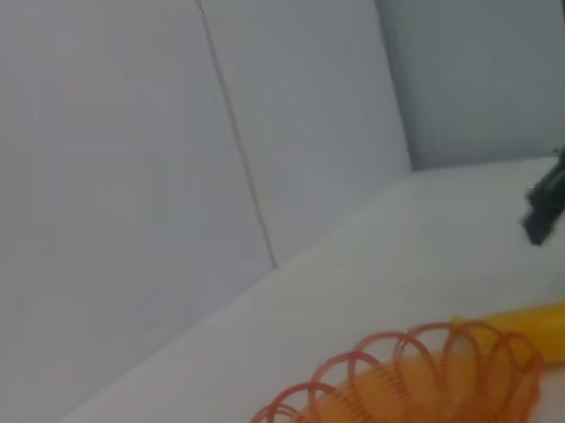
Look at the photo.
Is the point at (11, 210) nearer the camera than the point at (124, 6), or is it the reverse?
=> The point at (11, 210) is closer to the camera.
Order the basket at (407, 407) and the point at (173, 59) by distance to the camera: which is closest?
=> Looks like the basket at (407, 407).
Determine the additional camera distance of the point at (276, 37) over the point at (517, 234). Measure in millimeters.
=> 115 mm more distance.
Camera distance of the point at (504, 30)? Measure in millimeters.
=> The depth is 902 mm.
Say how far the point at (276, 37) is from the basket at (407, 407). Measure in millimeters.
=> They're about 519 mm apart.
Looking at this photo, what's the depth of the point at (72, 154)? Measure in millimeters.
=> Its depth is about 575 mm.
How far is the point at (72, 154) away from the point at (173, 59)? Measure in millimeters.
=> About 154 mm.
